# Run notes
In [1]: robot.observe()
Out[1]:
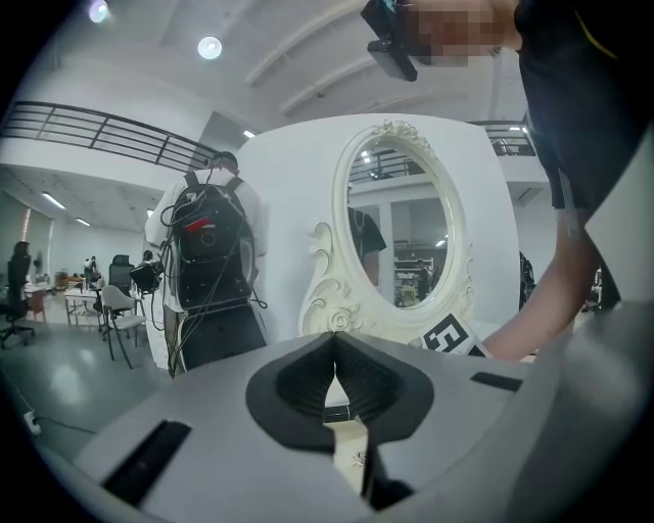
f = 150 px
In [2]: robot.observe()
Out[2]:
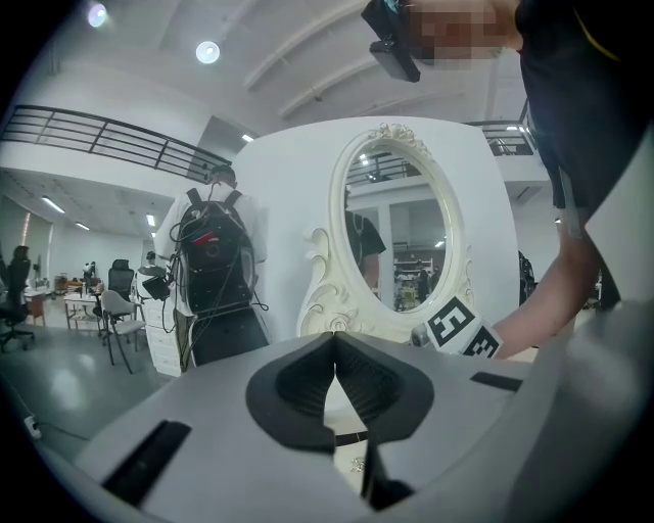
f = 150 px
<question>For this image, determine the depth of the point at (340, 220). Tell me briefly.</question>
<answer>360 mm.</answer>
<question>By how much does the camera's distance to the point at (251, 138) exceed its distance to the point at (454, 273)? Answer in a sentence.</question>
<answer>The point at (251, 138) is farther by 2993 mm.</answer>
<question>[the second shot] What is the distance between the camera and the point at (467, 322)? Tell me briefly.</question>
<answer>About 125 mm.</answer>
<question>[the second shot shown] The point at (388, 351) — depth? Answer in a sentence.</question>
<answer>That's 70 mm.</answer>
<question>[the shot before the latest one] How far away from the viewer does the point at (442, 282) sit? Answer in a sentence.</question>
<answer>The point at (442, 282) sits about 478 mm away.</answer>
